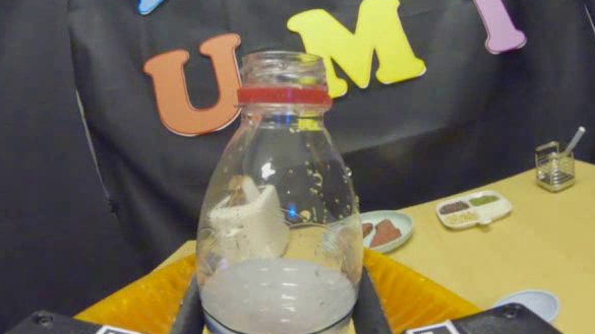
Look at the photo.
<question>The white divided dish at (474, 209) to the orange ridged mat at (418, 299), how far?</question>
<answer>My estimate is 65.3 cm.</answer>
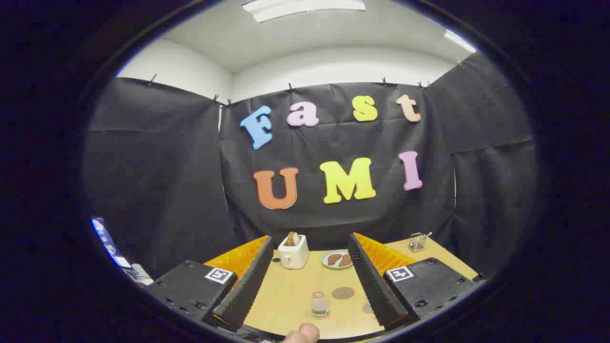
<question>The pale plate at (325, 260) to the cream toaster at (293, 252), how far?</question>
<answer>My estimate is 18.3 cm.</answer>
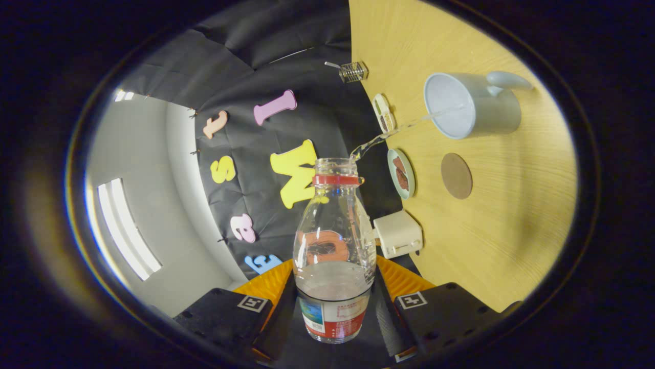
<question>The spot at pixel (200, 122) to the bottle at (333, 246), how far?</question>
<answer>My estimate is 159.9 cm.</answer>
